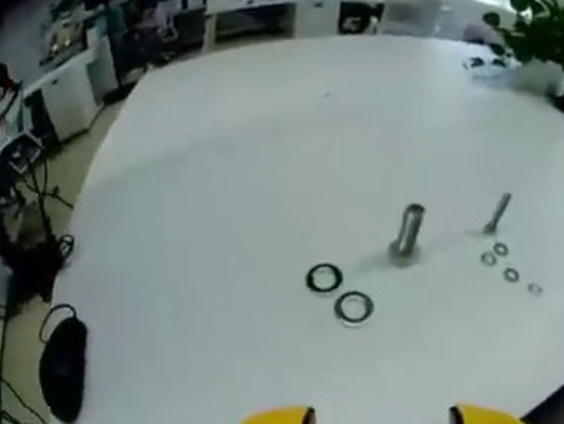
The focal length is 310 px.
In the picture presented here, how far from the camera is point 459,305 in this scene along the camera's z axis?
247 mm

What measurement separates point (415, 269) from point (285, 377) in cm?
16.3

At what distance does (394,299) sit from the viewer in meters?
0.26

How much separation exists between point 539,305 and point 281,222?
296 millimetres

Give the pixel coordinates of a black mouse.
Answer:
(62,368)

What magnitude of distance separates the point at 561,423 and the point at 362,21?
3.42 metres

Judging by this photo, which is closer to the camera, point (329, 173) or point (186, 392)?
point (186, 392)

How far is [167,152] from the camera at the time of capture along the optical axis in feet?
1.65

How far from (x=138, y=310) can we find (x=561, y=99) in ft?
3.46

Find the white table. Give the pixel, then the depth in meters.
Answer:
(225, 161), 0.454 meters

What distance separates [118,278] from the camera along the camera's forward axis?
0.33m

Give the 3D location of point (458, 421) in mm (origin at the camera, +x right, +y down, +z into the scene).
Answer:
(49, 62, 66)

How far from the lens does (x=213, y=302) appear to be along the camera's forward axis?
291mm

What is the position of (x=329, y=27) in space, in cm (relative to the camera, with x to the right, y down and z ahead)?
(29.5, -170.6, 251.0)

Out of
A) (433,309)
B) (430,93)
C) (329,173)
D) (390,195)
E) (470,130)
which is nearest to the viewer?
(433,309)

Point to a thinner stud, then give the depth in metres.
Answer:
(498, 213), 0.285 metres

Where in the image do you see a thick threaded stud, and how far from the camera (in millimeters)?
[408, 231], 266 millimeters

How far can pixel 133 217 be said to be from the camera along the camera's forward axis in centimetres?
39.9

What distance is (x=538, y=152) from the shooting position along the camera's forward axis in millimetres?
428

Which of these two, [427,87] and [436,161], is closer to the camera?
[436,161]

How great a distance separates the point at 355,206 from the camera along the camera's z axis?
1.170ft
